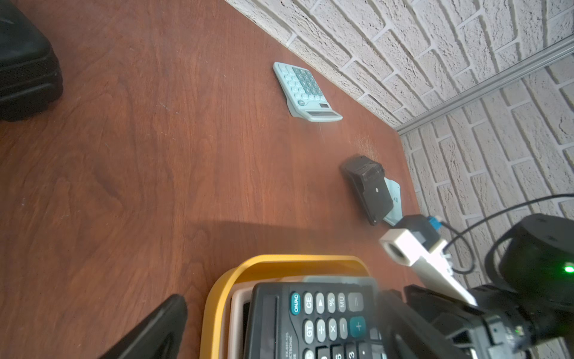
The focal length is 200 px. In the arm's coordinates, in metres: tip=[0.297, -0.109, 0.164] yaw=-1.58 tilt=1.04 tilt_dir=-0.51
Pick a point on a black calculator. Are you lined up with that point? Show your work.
Black calculator: at (309, 320)
Where the gripper would land, going straight down: (186, 285)
Gap right in the image: about 0.081 m
Gap up in the image: about -0.025 m
Image right, in the arm's axes = (cos(yaw), sin(yaw)) = (cos(-1.58), sin(-1.58)) = (-0.009, -1.000)
Image up, in the arm's axes = (-sin(yaw), cos(yaw)) = (1.000, -0.009)
Move = gap right * image right + gap up * image up = 0.081 * (-0.009, -1.000) + (-0.025) * (1.000, -0.009) = (-0.026, -0.081) m
Target = tip + move = (0.297, -0.109) + (-0.026, -0.081) = (0.271, -0.190) m
Distance to move = sqrt((-0.026)^2 + (-0.081)^2) = 0.085 m
Lined up (within 0.02 m)? 0.085 >= 0.02, so no
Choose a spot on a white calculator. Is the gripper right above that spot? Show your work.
White calculator: at (308, 105)
Where the gripper would land, going straight down: (186, 285)
Gap right in the image: about 0.171 m
Gap up in the image: about 0.303 m
Image right, in the arm's axes = (cos(yaw), sin(yaw)) = (cos(-1.58), sin(-1.58)) = (-0.009, -1.000)
Image up, in the arm's axes = (-sin(yaw), cos(yaw)) = (1.000, -0.009)
Move = gap right * image right + gap up * image up = 0.171 * (-0.009, -1.000) + 0.303 * (1.000, -0.009) = (0.301, -0.174) m
Target = tip + move = (0.297, -0.109) + (0.301, -0.174) = (0.598, -0.283) m
Distance to move = sqrt(0.301^2 + (-0.174)^2) = 0.348 m
Lined up (within 0.02 m)? 0.348 >= 0.02, so no
